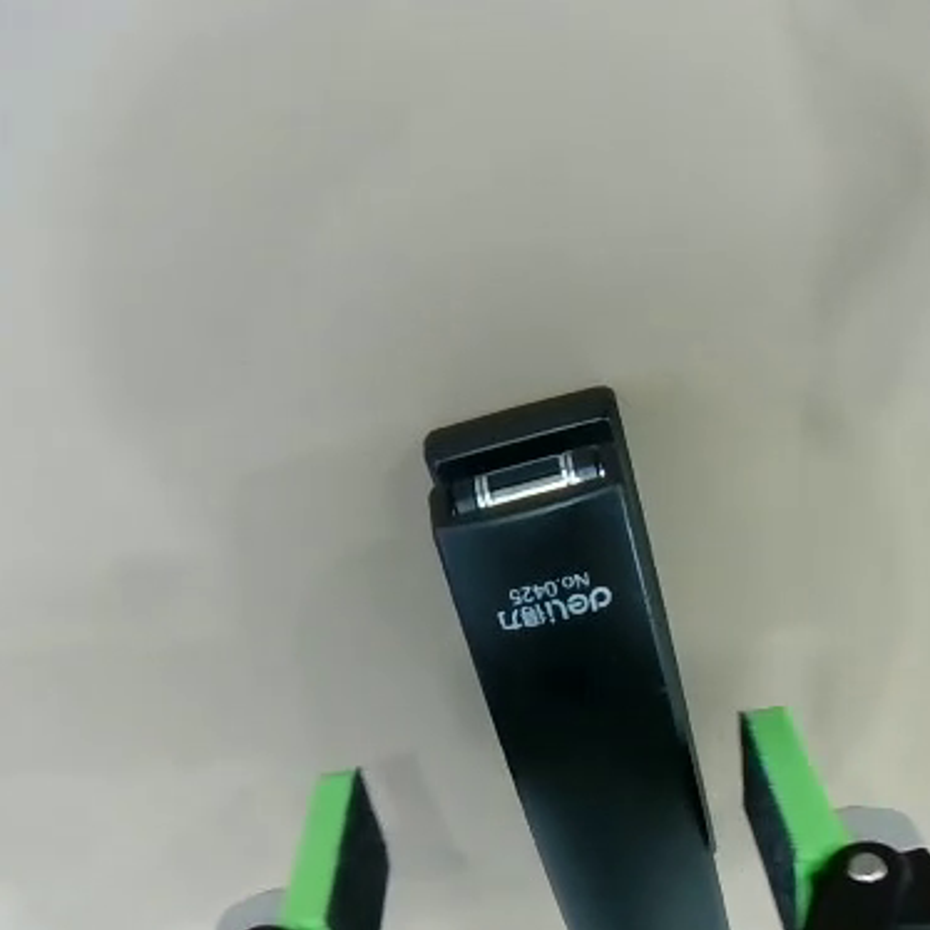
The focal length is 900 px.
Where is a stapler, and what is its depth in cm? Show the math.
Location: (580, 734)
Edges: (500, 741), (684, 697)
Size in the image = sqrt((684 - 500)**2 + (741 - 697)**2) = 189 px
Physical size ~ 2.9 cm
Distance = focal length * physical size / size in the image = 900 * 2.9 / 189 = 13.8 cm
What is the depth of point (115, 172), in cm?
11.8
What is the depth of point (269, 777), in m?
0.18
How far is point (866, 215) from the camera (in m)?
0.14
